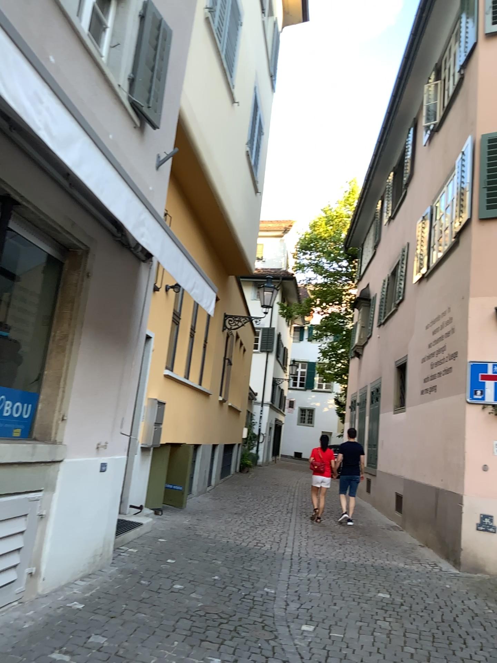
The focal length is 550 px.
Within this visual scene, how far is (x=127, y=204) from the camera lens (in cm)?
298

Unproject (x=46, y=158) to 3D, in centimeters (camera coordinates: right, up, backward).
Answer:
(-134, 111, -367)

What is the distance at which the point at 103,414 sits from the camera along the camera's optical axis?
16.0ft

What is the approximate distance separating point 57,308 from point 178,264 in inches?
44.8

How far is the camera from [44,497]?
394cm

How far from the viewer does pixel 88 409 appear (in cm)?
457

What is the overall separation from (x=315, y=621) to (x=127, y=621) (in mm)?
1494

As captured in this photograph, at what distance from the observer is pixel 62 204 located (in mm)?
4066

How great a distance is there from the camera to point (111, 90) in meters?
4.50

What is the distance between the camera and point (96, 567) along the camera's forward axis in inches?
191

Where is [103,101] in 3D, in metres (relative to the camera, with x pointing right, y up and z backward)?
(-1.13, 1.75, -4.32)

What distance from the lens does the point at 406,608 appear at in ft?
16.0

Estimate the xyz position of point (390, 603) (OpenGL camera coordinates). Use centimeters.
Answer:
(129, -251, -497)

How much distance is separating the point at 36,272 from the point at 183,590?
9.65 ft

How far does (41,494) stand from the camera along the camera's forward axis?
3.90 metres
